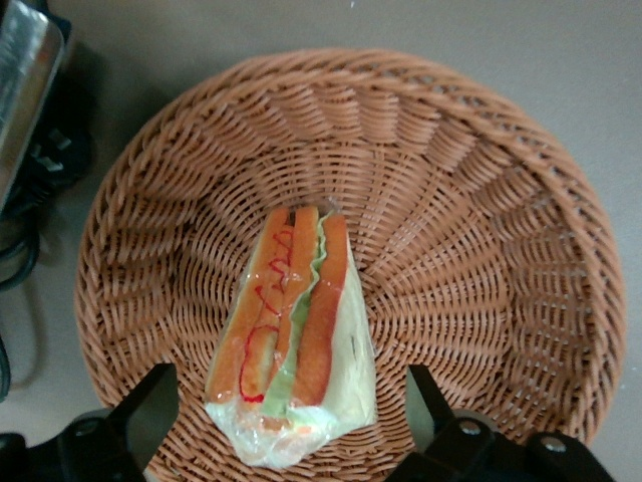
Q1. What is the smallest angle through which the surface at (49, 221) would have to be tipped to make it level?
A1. 0 degrees

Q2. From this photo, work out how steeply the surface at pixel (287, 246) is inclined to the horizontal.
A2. 62 degrees

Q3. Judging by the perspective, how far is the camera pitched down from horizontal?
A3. 76 degrees

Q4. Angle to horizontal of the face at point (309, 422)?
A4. 28 degrees

